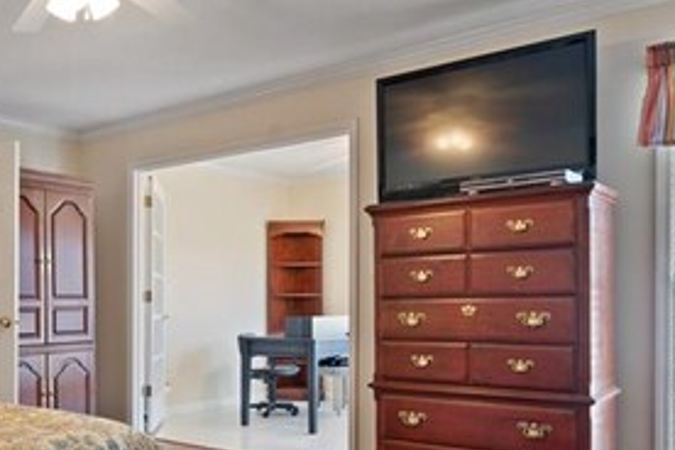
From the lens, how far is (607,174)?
3631 mm

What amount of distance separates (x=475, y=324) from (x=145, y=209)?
9.74 ft

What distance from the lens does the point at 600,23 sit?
3702 mm

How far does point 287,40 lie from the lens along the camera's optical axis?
3917 millimetres

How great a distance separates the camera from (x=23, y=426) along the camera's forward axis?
7.03ft

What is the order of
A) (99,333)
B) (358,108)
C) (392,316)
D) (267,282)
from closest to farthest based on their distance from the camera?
(392,316), (358,108), (99,333), (267,282)

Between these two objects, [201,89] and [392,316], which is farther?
[201,89]

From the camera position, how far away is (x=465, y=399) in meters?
3.34

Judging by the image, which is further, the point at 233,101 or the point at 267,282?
the point at 267,282

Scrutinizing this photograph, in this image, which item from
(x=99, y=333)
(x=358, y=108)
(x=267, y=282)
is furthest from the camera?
(x=267, y=282)

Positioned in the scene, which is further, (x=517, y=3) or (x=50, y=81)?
(x=50, y=81)

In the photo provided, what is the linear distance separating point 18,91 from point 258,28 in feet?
6.19

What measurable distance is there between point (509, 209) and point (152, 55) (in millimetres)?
2099

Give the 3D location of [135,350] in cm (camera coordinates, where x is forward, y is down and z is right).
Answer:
(519, 96, -155)

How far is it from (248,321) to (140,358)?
226 cm

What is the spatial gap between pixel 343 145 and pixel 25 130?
2.73 m

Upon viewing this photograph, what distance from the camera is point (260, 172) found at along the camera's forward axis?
756 cm

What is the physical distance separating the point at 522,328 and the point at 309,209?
193 inches

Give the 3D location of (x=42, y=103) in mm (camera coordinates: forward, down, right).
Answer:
(4811, -863, -2095)

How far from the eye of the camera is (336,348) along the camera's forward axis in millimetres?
6201

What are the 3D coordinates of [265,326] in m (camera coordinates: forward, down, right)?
(7.64, 1.11, -0.82)

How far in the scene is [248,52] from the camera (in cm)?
406

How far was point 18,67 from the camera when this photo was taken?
4040 mm
